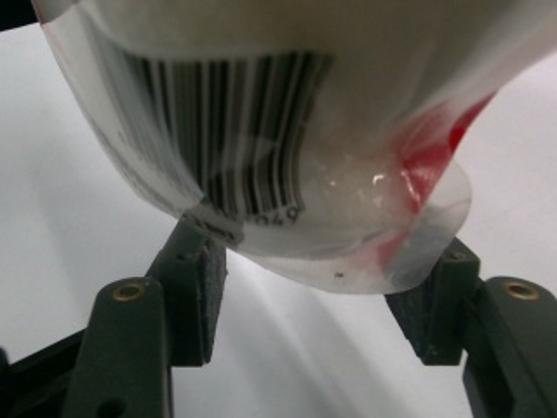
Point [465, 232] is at a depth of 158 mm.
A straight line from point [181, 352] to point [242, 387] would be 60 mm long.
In this image, the depth of point [181, 352] is roughly 73 mm.
The depth of point [242, 387] is 124 mm.
The camera sees point [526, 241] at a depth of 154 mm.
The distance from the camera to point [32, 53] is 289 mm.
Straight-line distance, point [32, 53] to point [93, 288]: 238 mm.
Point [533, 232] lies at roughly 157 mm from the camera.
